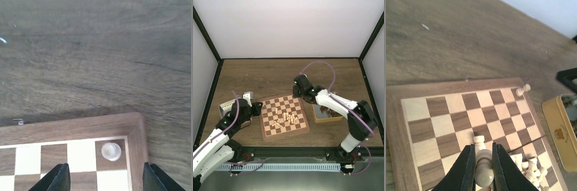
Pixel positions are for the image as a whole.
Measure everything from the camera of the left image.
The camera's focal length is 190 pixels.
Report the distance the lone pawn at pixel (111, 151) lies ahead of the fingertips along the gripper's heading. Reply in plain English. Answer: Close to 6.0 cm.
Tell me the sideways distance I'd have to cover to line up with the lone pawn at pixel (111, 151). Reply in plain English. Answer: Something like 0.5 cm right.
